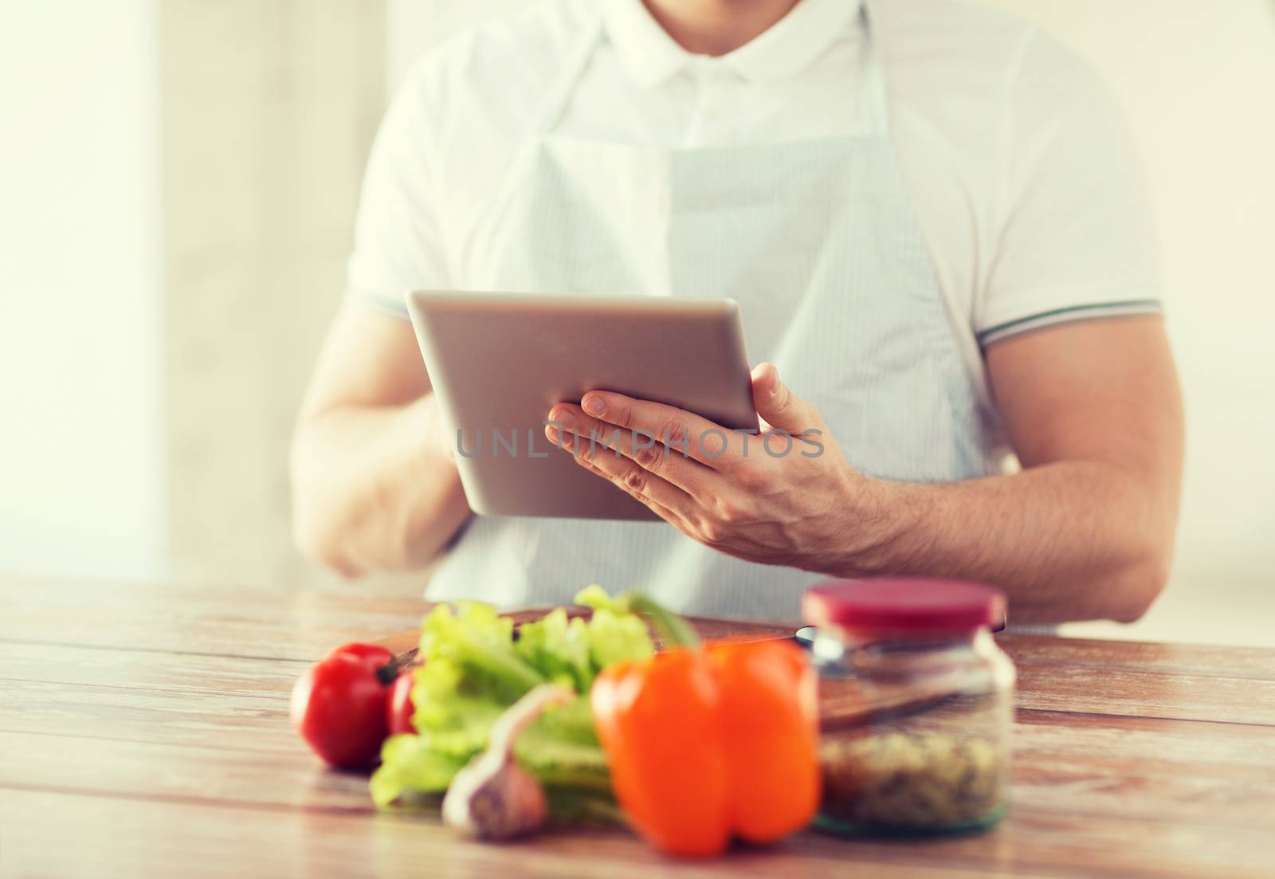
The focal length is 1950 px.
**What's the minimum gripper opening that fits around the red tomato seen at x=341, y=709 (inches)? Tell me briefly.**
Around 2.0 inches, I'd say.

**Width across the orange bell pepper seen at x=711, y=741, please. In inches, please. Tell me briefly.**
Looks like 3.4 inches.

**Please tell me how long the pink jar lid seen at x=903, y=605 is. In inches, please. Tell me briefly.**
About 3.1 inches, I think.

